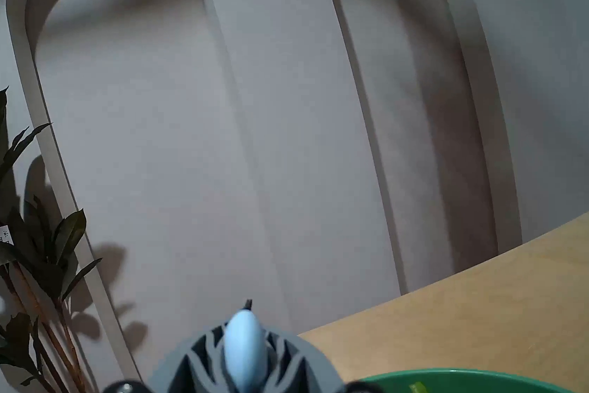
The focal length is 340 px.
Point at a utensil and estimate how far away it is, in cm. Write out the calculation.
Location: (244, 356)
Edge pixels: (224, 355), (267, 351)
Span in the image = sqrt((267 - 224)^2 + (355 - 351)^2) = 43 px
Actual span: about 1.3 cm
Depth = focal length * actual span / span in the image = 340 * 1.3 / 43 = 10.3 cm
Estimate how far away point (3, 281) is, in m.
1.25
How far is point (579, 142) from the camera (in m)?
1.70
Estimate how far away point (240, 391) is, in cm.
9.5
